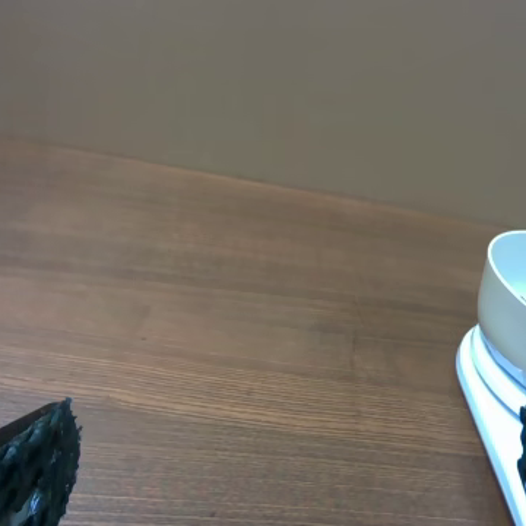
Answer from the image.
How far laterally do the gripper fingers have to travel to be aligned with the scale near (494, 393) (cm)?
To be in line with the scale near (494, 393), the fingertips should slide 12.7 centimetres to the right.
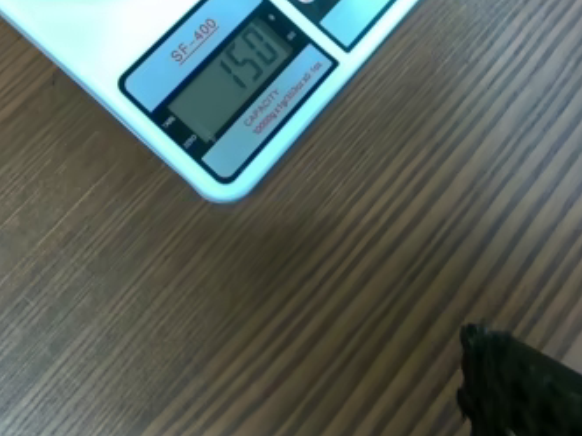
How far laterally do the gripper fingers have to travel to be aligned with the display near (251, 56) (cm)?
To be in line with the display near (251, 56), the fingertips should slide 1.6 centimetres to the right.
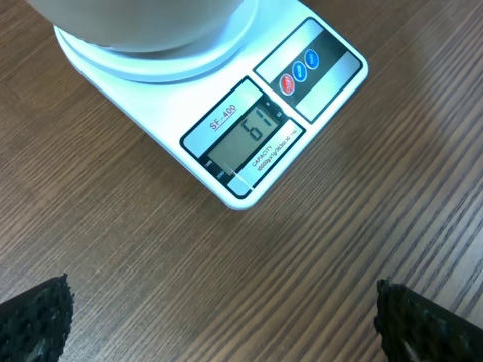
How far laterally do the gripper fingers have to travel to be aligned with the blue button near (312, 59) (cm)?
To be in line with the blue button near (312, 59), the fingertips should slide 5.9 centimetres to the right.
